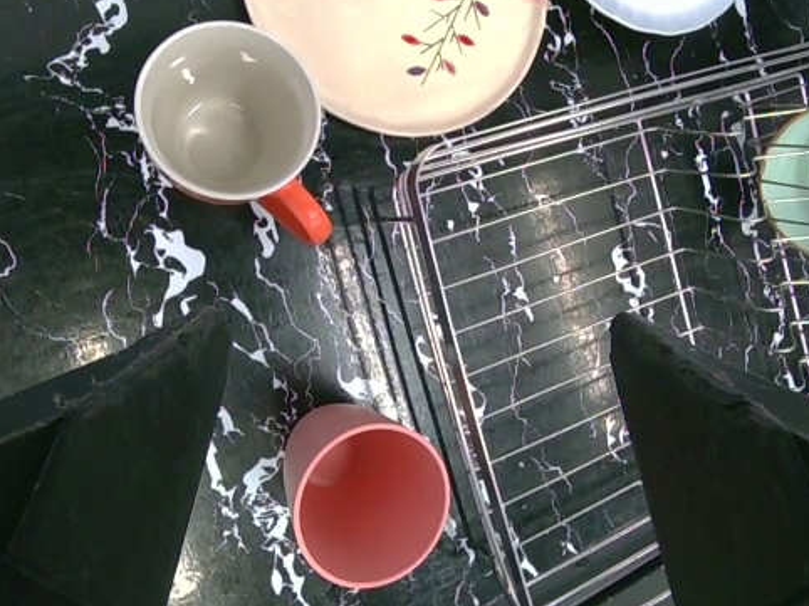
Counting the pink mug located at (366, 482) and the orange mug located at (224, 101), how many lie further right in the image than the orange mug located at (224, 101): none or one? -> one
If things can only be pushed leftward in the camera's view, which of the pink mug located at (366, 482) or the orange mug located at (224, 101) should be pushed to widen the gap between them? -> the orange mug
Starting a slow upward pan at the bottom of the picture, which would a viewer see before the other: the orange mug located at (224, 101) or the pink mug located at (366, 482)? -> the pink mug
